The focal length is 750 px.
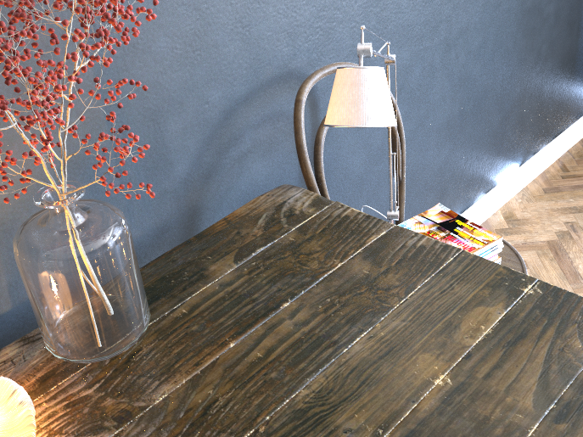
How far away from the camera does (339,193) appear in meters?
2.14

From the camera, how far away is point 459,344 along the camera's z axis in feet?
4.01

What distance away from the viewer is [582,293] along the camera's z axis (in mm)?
2413

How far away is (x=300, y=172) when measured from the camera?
6.50 ft

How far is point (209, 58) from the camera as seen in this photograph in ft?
5.35

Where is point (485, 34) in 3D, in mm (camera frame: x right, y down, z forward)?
(647, -614, 2469)

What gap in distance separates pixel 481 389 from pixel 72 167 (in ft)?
2.82

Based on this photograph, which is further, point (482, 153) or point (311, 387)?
point (482, 153)

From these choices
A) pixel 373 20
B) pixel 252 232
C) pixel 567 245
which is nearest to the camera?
pixel 252 232

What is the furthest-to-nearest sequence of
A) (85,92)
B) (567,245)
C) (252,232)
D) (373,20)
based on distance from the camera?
(567,245) → (373,20) → (252,232) → (85,92)

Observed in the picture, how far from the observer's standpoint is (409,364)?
1195mm

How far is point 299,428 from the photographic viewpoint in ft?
3.63

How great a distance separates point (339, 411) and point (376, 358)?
0.41 ft

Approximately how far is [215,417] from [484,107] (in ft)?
5.95

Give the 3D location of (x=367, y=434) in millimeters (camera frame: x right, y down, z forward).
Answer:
(110, 311, 1084)

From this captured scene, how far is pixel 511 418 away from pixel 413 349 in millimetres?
202

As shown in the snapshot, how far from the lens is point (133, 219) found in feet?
5.31

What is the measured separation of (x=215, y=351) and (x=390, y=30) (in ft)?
3.85

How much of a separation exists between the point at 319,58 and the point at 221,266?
684mm

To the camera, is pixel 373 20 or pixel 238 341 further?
pixel 373 20

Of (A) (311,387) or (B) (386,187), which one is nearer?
(A) (311,387)

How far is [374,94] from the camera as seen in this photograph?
1.15m

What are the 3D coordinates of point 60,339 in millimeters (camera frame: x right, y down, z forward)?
(-368, 194, 1226)
